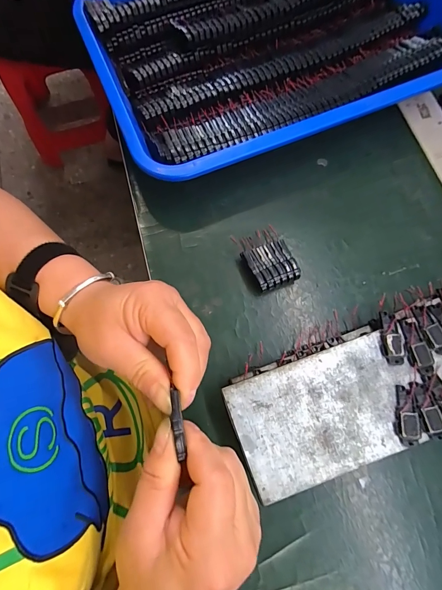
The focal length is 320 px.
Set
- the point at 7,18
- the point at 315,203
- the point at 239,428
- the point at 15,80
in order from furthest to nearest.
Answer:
the point at 15,80 > the point at 7,18 > the point at 315,203 > the point at 239,428

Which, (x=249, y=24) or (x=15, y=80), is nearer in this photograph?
(x=249, y=24)

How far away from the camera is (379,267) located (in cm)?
30.2

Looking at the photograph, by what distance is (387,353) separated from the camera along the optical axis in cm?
25.3

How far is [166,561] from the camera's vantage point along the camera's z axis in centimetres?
16.2

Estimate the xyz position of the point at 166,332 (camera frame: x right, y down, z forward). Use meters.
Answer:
(-0.032, 0.021, 0.185)

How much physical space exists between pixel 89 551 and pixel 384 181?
1.271 ft

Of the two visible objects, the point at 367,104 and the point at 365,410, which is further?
the point at 367,104

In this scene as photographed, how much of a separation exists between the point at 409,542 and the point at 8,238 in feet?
1.243

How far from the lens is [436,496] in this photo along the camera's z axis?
0.259m

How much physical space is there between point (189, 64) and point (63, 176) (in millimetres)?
1130

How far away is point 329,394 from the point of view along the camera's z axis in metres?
0.245

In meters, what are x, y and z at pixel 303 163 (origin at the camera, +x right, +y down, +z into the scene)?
(0.080, -0.132, 0.326)

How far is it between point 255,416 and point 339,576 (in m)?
0.121

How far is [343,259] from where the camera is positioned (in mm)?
303

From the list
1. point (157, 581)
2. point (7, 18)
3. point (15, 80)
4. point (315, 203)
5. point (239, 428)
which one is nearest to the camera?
point (157, 581)

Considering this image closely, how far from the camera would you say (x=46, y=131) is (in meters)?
1.168

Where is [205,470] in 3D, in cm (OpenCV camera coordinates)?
(-0.9, 8.9, 16.8)

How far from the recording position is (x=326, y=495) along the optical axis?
254 mm

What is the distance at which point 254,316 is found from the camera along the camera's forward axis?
285 millimetres

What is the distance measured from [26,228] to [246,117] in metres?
0.223

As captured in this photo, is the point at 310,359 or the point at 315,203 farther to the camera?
the point at 315,203
